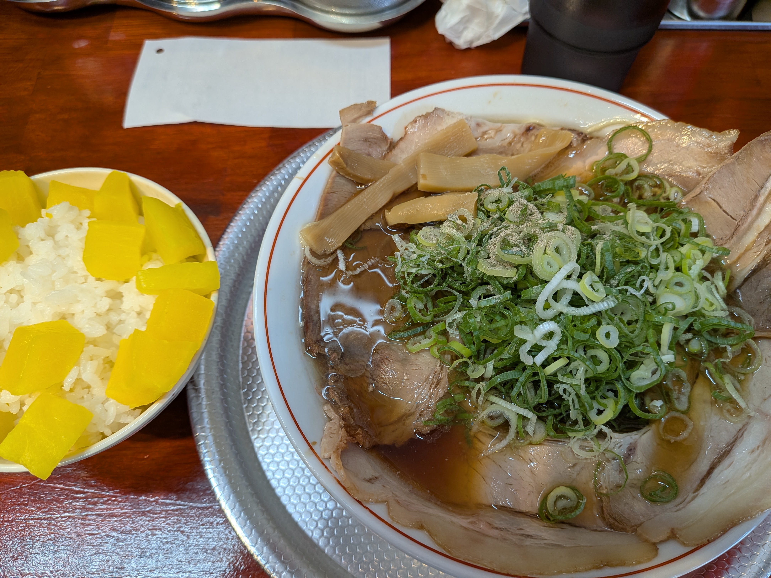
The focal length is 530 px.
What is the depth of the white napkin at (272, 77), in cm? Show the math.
Edge pixels: (131, 82), (390, 82)
True size ≈ 16.7 cm
Size in pixels = 390 - 131 = 259 px
Depth = focal length * true size / size in pixels = 530 * 16.7 / 259 = 34.2 cm
